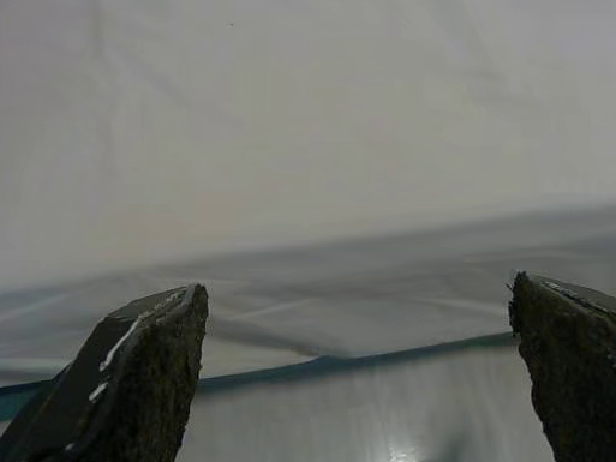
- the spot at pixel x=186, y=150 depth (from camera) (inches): 15
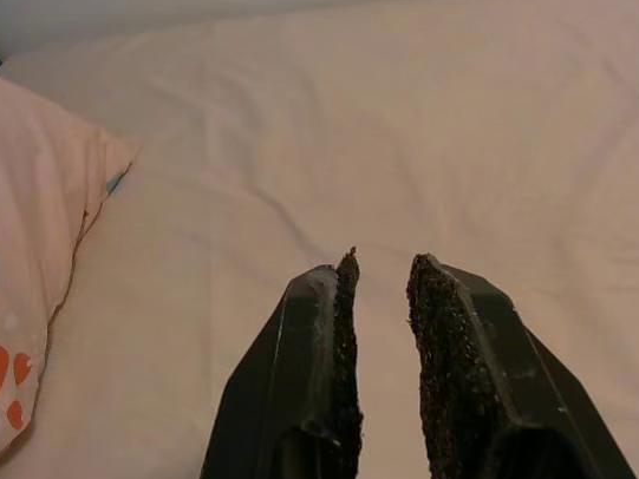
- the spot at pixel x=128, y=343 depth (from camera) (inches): 17
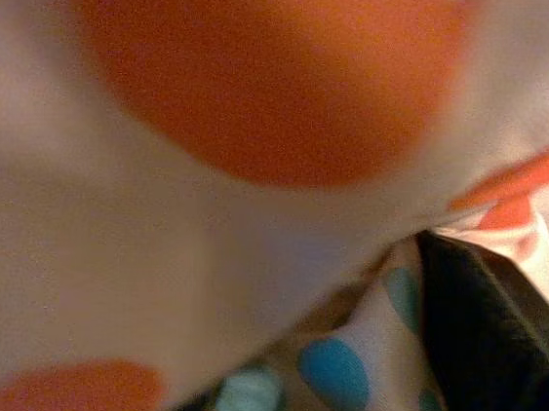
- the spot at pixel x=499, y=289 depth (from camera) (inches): 3
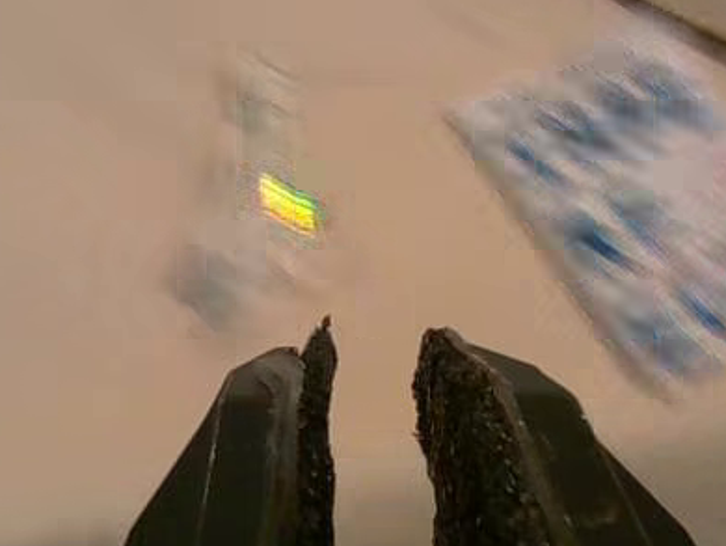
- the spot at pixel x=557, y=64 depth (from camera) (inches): 18
